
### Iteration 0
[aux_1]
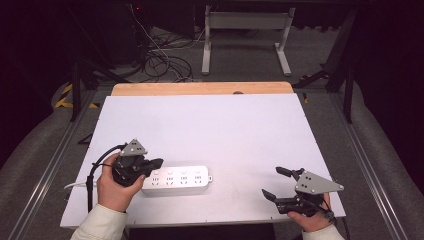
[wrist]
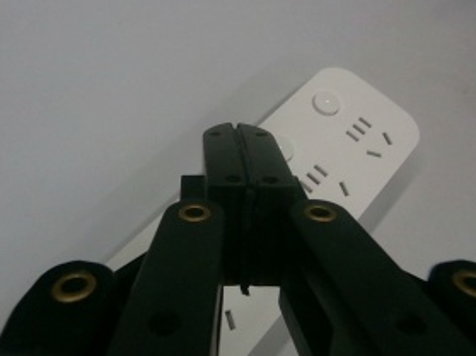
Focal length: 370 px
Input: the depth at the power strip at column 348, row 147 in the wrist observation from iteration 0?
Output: 203 mm
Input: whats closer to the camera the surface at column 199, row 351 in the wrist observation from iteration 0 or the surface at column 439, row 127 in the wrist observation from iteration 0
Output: The surface at column 199, row 351 in the wrist observation from iteration 0

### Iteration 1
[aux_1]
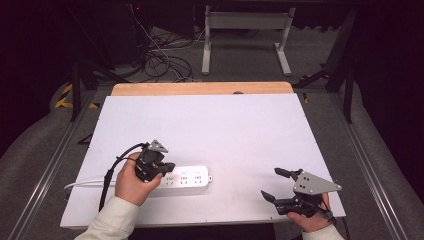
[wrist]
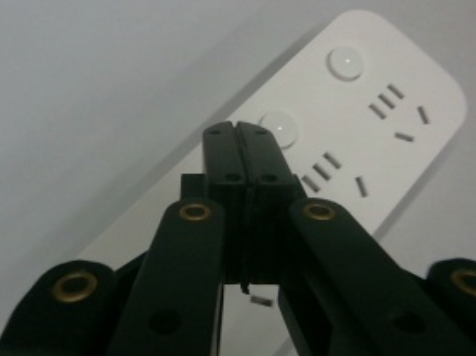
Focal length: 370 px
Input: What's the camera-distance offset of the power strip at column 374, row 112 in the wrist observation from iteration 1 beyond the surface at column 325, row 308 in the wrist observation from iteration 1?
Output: 92 mm
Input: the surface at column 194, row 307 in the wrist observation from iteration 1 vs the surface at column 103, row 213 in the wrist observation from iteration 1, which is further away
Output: The surface at column 103, row 213 in the wrist observation from iteration 1
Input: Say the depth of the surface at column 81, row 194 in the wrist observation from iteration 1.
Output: 153 mm
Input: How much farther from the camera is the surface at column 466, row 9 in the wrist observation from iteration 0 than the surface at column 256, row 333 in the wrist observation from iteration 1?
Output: 195 mm
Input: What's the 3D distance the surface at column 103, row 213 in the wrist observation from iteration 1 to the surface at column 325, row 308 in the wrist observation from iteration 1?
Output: 115 mm
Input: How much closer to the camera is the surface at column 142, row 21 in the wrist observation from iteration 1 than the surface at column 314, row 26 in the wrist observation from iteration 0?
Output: 105 mm
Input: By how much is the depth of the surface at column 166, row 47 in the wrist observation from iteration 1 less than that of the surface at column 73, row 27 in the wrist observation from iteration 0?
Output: 69 mm
